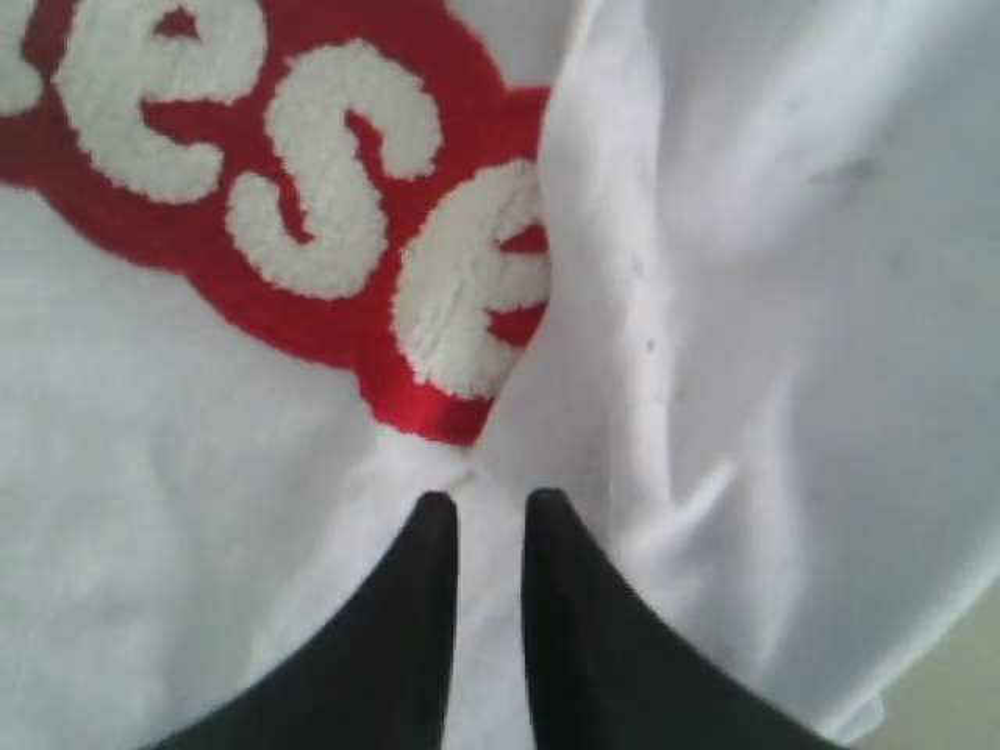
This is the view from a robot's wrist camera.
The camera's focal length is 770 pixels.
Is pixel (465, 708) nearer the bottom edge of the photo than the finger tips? yes
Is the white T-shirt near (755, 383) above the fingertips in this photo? yes
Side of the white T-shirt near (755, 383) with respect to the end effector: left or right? right
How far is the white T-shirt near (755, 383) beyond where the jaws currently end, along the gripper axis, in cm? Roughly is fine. 3 cm
